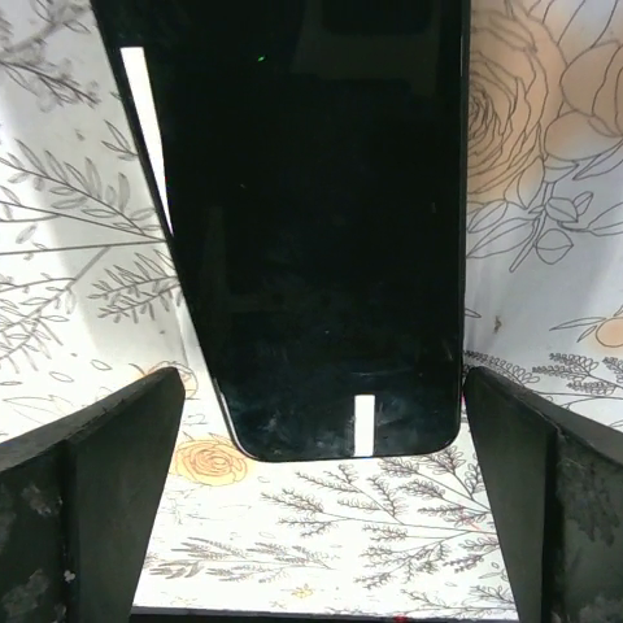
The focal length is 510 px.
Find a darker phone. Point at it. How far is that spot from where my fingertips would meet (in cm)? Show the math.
Where the fingertips would meet: at (319, 383), depth: about 14.9 cm
Darker phone: at (313, 116), depth: about 10.6 cm
Forward = object depth - fingertip depth = 10.6 - 14.9 = -4.3 cm
Right of the fingertips: about -0.1 cm
Down from the fingertips: about -6.1 cm
Distance = sqrt(forward^2 + right^2 + down^2) = sqrt((-4.3)^2 + (-0.1)^2 + (-6.1)^2) = 7.5 cm
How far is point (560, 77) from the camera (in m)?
0.106
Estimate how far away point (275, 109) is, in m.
0.105
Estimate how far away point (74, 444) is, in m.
0.089
